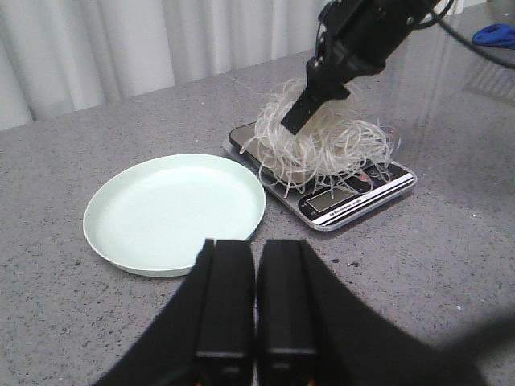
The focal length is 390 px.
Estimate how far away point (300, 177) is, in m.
0.410
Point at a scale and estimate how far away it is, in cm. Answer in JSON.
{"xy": [324, 209], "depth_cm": 39.2}
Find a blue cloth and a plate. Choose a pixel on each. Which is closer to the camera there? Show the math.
Blue cloth: pixel (497, 35), depth ≈ 83.4 cm
Plate: pixel (149, 220), depth ≈ 41.4 cm
Compare the depths: 41.4 < 83.4
Answer: plate
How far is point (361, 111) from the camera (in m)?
0.607
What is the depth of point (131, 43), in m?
0.661
